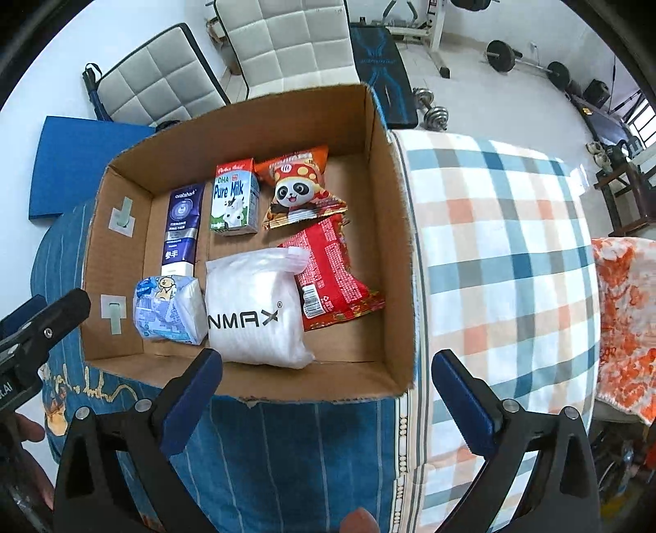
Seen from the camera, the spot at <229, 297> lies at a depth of 19.5 cm.
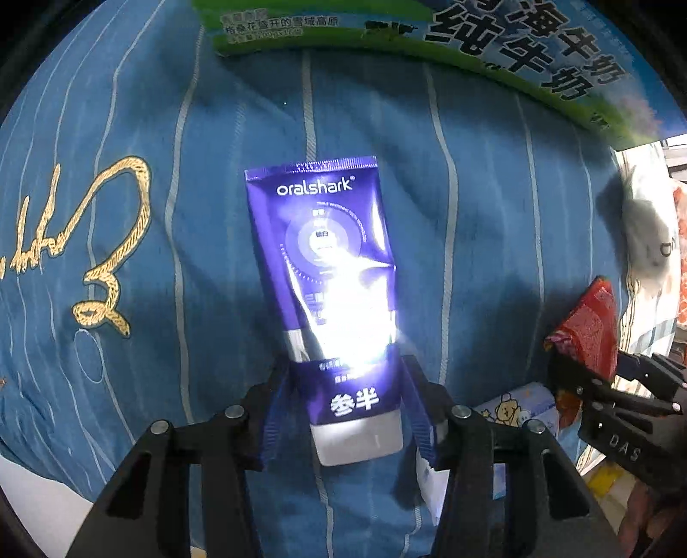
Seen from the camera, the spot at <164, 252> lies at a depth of 10.0 cm.
